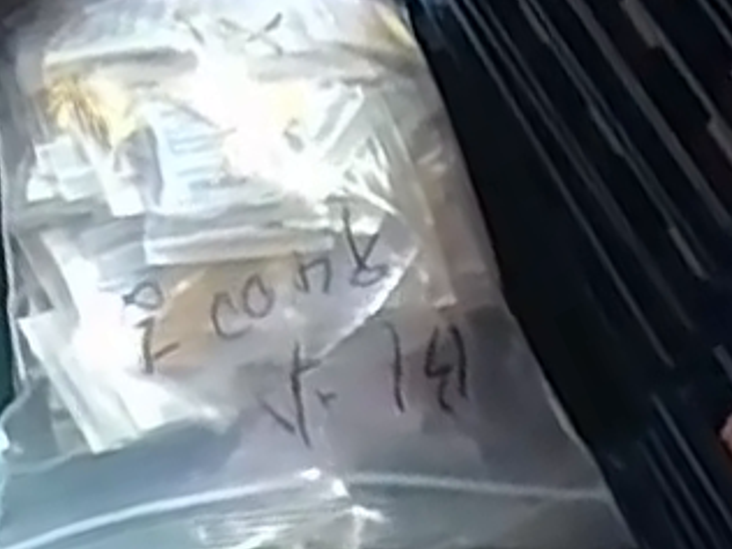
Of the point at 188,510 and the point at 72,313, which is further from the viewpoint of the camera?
the point at 72,313

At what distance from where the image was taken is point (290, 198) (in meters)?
0.379

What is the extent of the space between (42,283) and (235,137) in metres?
0.063

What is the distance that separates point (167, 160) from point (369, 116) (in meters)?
0.059

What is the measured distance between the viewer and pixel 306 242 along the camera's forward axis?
373mm

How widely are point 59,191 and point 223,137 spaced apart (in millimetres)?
48

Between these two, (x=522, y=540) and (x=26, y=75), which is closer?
(x=522, y=540)

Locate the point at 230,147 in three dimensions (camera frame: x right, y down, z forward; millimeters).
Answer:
(-35, -33, 385)

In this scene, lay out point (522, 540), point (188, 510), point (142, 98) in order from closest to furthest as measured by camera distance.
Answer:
point (188, 510) < point (522, 540) < point (142, 98)

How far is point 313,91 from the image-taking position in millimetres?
410

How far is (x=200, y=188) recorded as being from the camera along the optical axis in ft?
1.241

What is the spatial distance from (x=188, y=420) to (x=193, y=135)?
77 mm

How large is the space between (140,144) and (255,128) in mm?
31

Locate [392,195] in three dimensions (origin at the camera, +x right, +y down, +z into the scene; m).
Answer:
(0.007, -0.020, 0.383)

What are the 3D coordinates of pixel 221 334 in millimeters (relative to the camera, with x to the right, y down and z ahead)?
(-35, 15, 363)

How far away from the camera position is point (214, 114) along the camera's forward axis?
394 mm

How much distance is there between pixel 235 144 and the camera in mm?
386

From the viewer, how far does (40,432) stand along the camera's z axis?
353mm

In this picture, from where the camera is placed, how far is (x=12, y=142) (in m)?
0.416

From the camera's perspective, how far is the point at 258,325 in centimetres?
36.4

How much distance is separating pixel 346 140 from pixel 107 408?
95 mm

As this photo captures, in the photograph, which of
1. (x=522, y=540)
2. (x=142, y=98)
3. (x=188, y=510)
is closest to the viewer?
(x=188, y=510)

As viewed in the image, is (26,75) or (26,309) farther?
(26,75)
